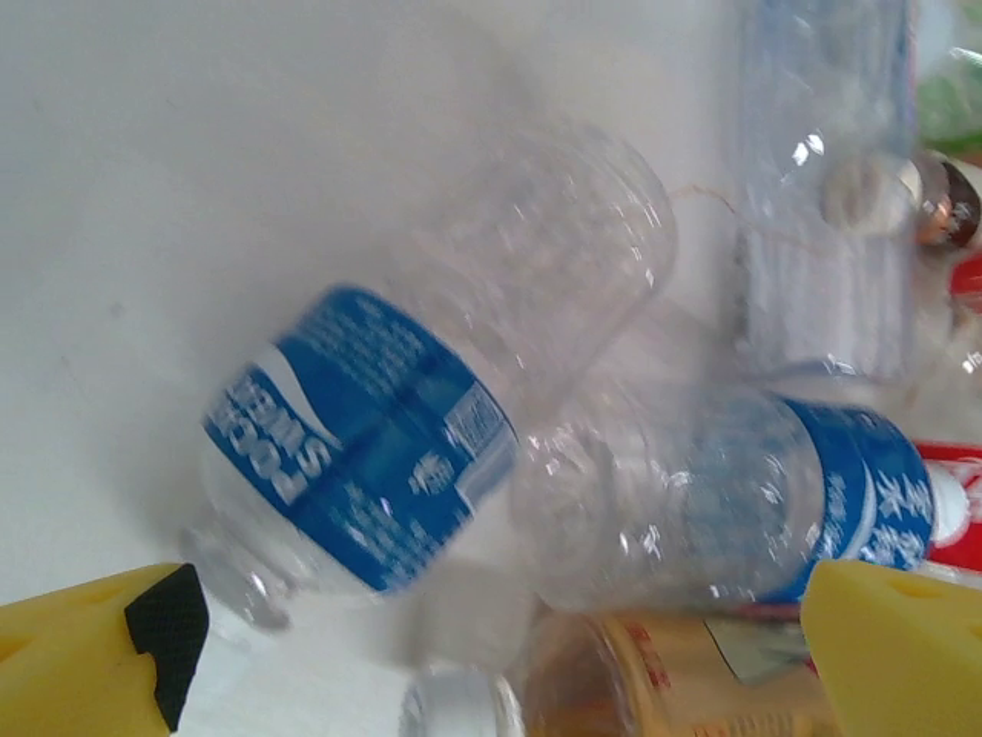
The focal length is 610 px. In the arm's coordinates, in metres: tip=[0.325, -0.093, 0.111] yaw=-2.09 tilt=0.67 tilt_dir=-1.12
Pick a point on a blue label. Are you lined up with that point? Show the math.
Blue label: at (361, 438)
Spot straight below the gripper: (431, 548)
Offset right in the image ≈ -0.015 m
Offset up in the image ≈ 0.022 m
Image right, in the arm's axes = (cos(yaw), sin(yaw)) = (cos(-2.09), sin(-2.09)) = (-0.496, -0.868)
Image up, in the arm's axes = (-sin(yaw), cos(yaw)) = (0.868, -0.496)
Move = offset right · image right + offset up · image up = -0.015 · (-0.496, -0.868) + 0.022 · (0.868, -0.496) = (0.027, 0.002) m
New position = tip + move = (0.325, -0.093) + (0.027, 0.002) = (0.352, -0.091) m
Distance to move = √(0.027² + 0.002²) = 0.027 m
Lined up (within 0.02 m)? 0.027 ≥ 0.02, so no
